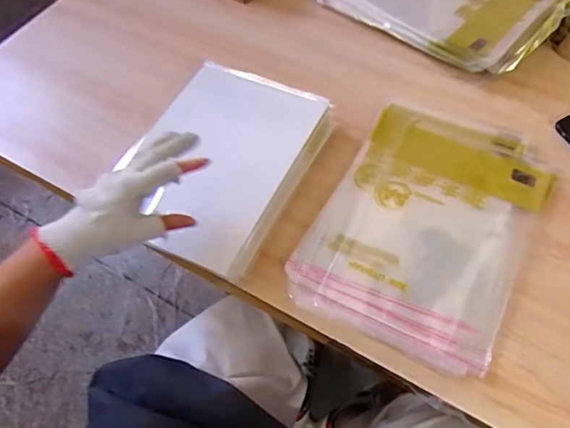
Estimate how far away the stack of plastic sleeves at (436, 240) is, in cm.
62.7
